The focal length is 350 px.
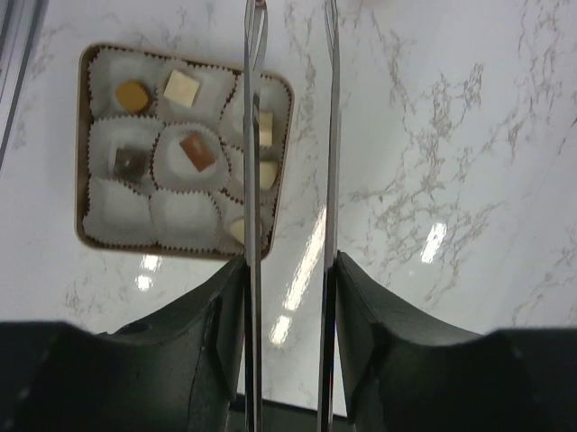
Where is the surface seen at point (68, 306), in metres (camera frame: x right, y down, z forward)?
(-0.251, 0.100, 0.390)

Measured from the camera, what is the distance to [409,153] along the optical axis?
413 millimetres

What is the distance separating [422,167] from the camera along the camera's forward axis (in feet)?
1.38

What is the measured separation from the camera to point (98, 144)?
336mm

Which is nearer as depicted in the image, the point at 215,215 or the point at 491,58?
the point at 215,215

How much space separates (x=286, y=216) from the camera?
40.7 centimetres

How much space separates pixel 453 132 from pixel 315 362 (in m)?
0.33

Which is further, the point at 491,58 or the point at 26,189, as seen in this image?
the point at 491,58

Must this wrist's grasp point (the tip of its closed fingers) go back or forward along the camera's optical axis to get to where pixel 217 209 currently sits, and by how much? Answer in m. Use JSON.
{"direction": "forward", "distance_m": 0.215}

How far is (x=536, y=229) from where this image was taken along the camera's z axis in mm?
466

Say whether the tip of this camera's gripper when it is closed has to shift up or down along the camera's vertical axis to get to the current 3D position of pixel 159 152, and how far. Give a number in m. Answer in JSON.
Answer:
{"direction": "up", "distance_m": 0.082}

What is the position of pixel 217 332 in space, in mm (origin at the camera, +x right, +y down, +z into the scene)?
(-18, 28, 85)

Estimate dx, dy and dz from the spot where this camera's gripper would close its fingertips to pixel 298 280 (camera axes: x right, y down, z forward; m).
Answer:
(0.008, 0.057, 0.278)

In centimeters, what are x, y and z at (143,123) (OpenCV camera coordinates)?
(-14.3, -8.9, 33.4)

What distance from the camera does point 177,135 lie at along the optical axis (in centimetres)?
34.9

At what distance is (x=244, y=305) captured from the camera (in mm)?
128

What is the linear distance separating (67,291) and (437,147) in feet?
1.49

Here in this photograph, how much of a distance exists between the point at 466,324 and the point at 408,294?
104 millimetres

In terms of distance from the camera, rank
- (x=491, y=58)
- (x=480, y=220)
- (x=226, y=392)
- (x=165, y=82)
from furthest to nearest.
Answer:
(x=480, y=220) > (x=491, y=58) > (x=165, y=82) > (x=226, y=392)

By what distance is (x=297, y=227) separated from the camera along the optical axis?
0.41 meters

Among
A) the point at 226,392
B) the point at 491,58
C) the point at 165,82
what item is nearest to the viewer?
the point at 226,392

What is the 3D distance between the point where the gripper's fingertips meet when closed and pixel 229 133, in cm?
23.4

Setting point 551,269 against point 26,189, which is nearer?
point 26,189

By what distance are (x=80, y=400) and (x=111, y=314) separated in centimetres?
41.8

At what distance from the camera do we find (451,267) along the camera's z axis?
18.03 inches

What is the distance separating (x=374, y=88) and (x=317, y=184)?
0.12 meters

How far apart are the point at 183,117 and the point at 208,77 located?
1.81 inches
